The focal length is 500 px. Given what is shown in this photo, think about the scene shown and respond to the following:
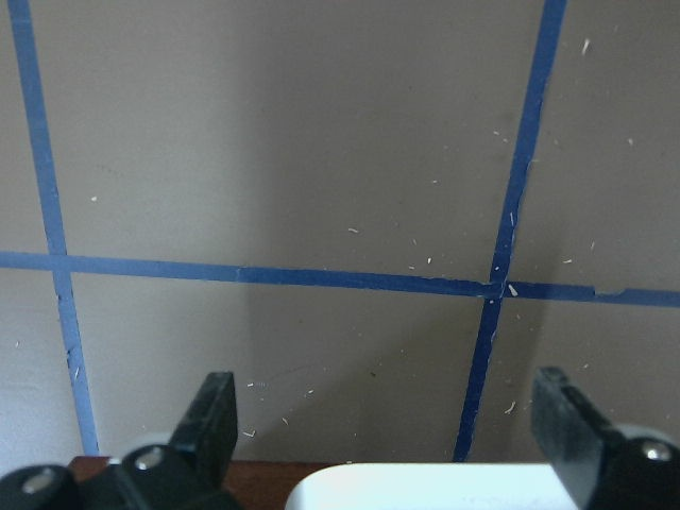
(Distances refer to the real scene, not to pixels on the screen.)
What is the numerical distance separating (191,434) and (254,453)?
228 millimetres

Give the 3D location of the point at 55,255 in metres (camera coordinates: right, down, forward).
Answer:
(-0.159, 0.001, 0.270)

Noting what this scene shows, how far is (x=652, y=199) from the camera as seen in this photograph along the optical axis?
0.252 meters

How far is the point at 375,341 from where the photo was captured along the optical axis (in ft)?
0.940

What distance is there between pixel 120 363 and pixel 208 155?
14.0 centimetres

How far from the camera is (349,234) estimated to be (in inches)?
10.32

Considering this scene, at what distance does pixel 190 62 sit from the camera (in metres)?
0.231

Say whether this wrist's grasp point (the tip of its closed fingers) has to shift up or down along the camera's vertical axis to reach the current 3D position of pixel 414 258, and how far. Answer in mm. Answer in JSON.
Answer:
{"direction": "up", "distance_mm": 36}

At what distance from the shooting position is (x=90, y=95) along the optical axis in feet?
0.780

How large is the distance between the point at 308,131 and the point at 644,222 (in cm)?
17.9

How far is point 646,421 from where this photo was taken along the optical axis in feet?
1.000

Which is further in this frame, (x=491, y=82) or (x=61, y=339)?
(x=61, y=339)

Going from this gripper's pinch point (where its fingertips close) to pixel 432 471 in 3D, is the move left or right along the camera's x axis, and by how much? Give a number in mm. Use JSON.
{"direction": "right", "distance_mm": 24}

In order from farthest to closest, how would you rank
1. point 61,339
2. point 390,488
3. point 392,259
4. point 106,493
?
point 61,339 → point 392,259 → point 390,488 → point 106,493

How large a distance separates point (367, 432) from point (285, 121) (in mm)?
195

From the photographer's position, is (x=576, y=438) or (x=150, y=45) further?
(x=150, y=45)

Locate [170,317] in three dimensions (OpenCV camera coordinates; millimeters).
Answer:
(-101, 36, 283)

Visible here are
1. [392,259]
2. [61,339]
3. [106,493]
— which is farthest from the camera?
[61,339]

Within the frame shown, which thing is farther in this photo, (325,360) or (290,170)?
(325,360)

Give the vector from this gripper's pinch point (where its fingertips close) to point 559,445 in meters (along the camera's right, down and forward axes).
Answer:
(0.040, 0.008, -0.037)

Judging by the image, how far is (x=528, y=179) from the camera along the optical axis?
24.9 centimetres

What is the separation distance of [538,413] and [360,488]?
0.269 ft

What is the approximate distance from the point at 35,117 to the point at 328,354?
0.640 feet

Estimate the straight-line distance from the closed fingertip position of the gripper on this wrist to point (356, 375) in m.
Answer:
0.140

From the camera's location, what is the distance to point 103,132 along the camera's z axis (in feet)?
0.802

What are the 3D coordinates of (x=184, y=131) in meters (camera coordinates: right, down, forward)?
(-0.080, -0.060, 0.243)

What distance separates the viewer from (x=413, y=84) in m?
0.233
